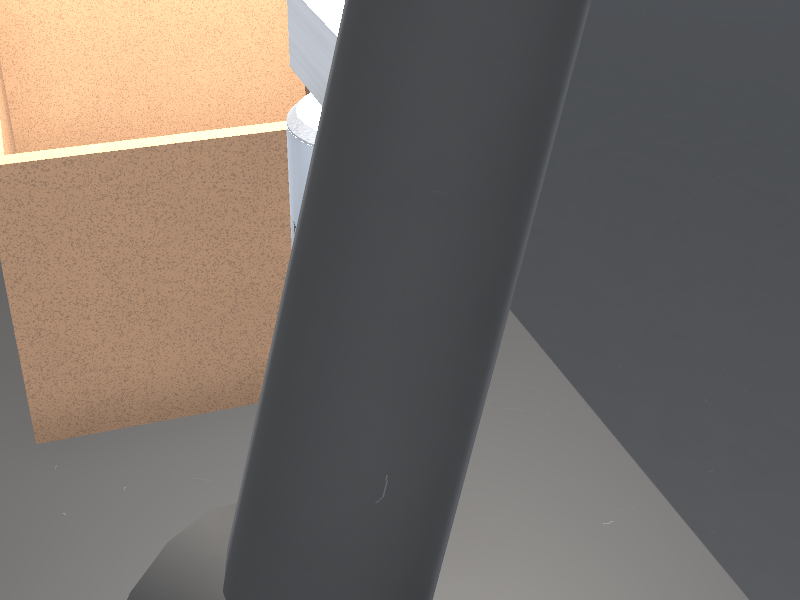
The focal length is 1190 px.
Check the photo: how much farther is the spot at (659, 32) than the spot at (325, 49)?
353 cm
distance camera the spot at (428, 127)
26 cm
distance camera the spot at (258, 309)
66 cm
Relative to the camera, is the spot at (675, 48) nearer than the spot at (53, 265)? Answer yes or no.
no
